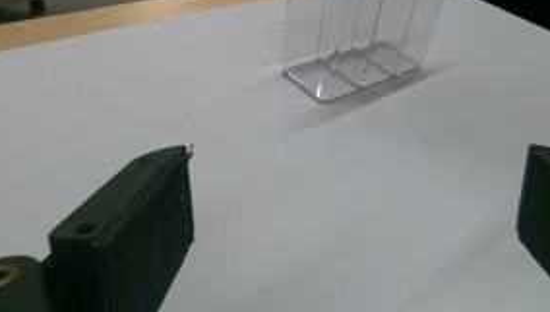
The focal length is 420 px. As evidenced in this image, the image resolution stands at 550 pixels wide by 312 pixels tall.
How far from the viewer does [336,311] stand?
202 millimetres

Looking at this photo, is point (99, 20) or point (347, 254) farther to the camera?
point (99, 20)

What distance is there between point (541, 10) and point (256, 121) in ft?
3.23

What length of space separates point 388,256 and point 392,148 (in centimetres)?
9.4

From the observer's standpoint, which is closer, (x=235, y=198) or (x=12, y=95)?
(x=235, y=198)

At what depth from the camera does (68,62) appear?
1.138ft

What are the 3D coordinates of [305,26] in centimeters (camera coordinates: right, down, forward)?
(2.3, -9.6, 30.7)

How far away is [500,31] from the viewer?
18.26 inches

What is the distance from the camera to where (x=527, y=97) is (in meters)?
0.36

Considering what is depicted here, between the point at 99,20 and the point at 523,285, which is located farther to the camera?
the point at 99,20

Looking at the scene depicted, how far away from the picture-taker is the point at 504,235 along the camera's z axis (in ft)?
0.79

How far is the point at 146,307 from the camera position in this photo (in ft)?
0.26

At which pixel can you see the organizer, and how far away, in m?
(363, 18), 0.291 m

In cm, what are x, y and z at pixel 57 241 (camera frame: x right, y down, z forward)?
(-3.2, 1.2, 6.4)

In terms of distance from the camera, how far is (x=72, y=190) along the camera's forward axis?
250 mm

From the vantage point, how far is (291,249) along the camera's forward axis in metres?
0.23

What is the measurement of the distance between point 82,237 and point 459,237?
0.22 m

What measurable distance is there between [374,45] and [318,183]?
0.13 metres
